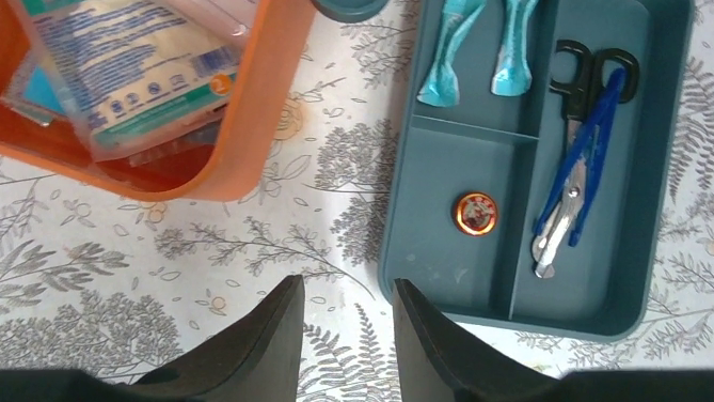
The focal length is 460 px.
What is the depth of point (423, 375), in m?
0.085
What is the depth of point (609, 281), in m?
0.284
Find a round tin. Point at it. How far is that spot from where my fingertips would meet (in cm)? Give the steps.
Where the fingertips would meet: pixel (349, 287), depth ≈ 14.9 cm
Round tin: pixel (475, 213), depth ≈ 27.2 cm
Ahead = object depth − fingertip depth = 27.2 − 14.9 = 12.3 cm
Right of the fingertips ≈ 7.2 cm
Down from the fingertips ≈ -2.8 cm
Distance = √(ahead² + right² + down²) = √(12.3² + 7.2² + (-2.8)²) = 14.5 cm
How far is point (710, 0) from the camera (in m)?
0.289
